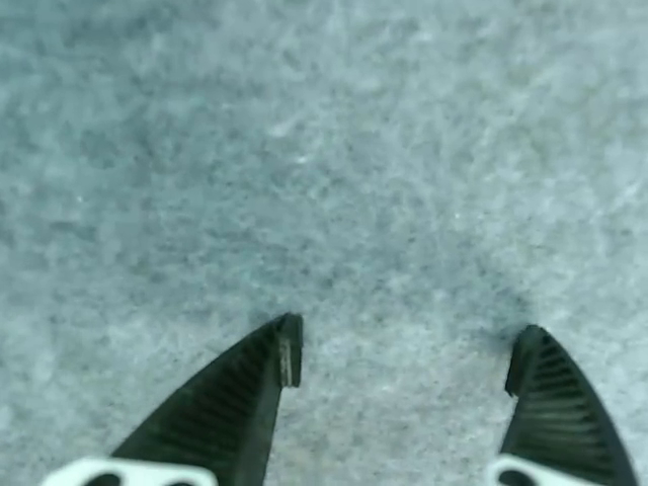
Compute the depth of the spot at (494, 379) in camera coordinates. (in meters) Leave out the unit. 0.121
Depth reading at the spot at (200, 260)? (in meters) Leave out the unit. 0.109
From the camera, how far is the spot at (310, 279)? (in meters) Leave out the unit. 0.110
Distance, the spot at (494, 379) to the spot at (161, 177)? (in meters) Leave out the unit. 0.097
Is the spot at (161, 177) out past 0.21m from the camera? No
Would you say the spot at (547, 379) lies more than 0.2m from where the camera is? No
Estimate depth: the spot at (216, 156). (in meters) Leave out the unit. 0.100
Is it more than 0.2m from the camera to the spot at (172, 97)? No
